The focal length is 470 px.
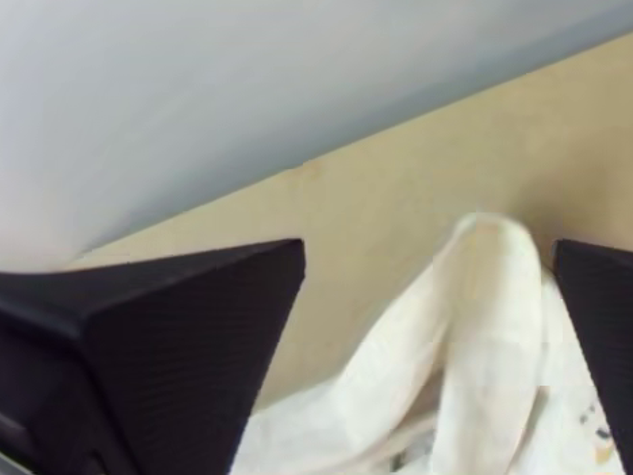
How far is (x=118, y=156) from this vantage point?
472 mm

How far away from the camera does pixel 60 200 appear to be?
571 millimetres

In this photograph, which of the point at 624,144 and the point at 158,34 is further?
the point at 158,34

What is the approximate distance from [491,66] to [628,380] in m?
0.321

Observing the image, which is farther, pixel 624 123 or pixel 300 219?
pixel 300 219

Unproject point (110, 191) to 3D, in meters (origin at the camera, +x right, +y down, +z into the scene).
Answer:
(-0.260, -0.043, 0.540)

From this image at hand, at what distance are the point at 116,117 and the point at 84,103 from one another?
0.119 ft

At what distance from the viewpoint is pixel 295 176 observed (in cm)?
40.3

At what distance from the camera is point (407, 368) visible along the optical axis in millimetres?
212

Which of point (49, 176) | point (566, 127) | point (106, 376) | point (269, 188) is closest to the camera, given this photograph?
point (106, 376)

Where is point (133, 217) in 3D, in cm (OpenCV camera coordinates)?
(-24.7, -1.6, 59.1)

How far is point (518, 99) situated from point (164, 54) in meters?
0.272

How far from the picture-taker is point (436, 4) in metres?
0.284

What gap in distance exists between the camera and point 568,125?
0.250 m

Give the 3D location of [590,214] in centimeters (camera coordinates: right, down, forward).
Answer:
(15.2, -0.8, 23.0)

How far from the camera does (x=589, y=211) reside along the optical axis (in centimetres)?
23.1

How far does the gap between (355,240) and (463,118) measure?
0.385ft

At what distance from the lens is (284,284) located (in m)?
0.105

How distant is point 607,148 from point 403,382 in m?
0.177

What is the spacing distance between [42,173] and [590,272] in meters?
0.594

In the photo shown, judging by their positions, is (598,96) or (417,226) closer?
(598,96)

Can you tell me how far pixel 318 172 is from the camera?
384 millimetres

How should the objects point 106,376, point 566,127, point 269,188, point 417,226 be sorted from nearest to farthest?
1. point 106,376
2. point 566,127
3. point 417,226
4. point 269,188
